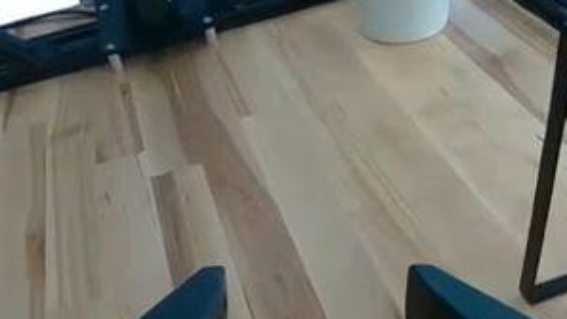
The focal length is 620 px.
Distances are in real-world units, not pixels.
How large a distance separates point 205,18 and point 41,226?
0.981 ft

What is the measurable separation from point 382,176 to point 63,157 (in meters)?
0.283

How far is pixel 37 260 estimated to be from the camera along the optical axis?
17.75 inches

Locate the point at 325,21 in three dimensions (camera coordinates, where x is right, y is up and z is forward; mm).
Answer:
(45, 148, 679)

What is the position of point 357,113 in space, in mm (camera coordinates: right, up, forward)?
(64, 39, 543)

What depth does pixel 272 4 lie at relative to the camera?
702 mm

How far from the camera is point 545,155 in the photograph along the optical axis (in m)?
0.304

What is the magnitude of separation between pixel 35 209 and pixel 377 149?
281mm

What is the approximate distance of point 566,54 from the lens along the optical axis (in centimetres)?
27.0

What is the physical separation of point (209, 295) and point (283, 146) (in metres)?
0.430

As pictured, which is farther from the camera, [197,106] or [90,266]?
[197,106]

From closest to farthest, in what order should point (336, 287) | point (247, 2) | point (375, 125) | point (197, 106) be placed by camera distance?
point (336, 287)
point (375, 125)
point (197, 106)
point (247, 2)

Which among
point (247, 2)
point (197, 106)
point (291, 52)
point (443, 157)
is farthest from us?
point (247, 2)

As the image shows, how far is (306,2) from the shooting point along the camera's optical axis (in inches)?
28.00

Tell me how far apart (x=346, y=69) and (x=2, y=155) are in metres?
0.332

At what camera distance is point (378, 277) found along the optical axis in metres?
0.398

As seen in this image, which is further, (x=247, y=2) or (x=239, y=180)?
(x=247, y=2)

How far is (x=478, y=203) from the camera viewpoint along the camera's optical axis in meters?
0.438

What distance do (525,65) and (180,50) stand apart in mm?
349

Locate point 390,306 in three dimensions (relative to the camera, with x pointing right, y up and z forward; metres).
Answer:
(0.065, -0.091, 0.379)

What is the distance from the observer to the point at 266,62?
24.84 inches

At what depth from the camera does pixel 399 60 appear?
599 millimetres

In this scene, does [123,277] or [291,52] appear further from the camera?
[291,52]
